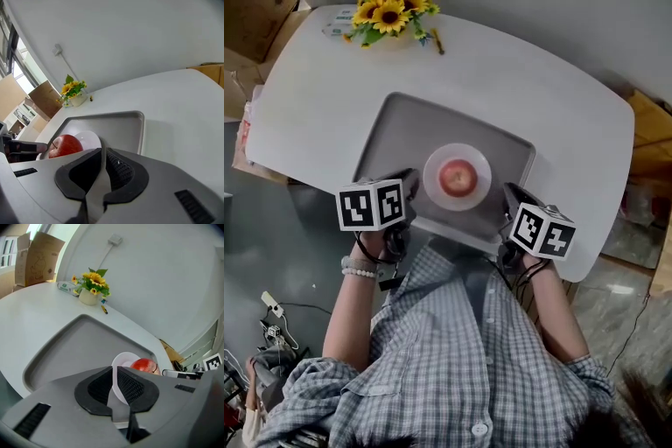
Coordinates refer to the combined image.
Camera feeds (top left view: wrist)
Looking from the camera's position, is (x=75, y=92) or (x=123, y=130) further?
(x=75, y=92)

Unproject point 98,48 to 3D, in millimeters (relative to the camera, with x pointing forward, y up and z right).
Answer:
(428, 460, -84)

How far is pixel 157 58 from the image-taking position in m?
0.401

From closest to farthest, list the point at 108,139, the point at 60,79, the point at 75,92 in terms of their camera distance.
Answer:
the point at 108,139 < the point at 75,92 < the point at 60,79

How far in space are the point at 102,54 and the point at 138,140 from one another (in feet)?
1.908

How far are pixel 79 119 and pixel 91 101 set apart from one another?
171 mm

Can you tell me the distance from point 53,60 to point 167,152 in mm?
987

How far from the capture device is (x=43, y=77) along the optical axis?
101.2 cm

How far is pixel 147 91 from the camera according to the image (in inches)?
11.14

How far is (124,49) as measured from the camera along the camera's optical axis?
41.1cm

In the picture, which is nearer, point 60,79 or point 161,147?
point 161,147

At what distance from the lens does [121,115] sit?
21.0cm

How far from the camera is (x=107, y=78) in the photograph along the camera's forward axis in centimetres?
58.7

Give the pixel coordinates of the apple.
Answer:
(66,146)

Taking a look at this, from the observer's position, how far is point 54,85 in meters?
0.709

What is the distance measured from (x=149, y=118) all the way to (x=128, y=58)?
0.464m

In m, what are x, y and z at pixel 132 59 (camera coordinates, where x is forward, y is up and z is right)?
(0.448, 0.362, 0.148)

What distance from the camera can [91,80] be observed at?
0.631 metres
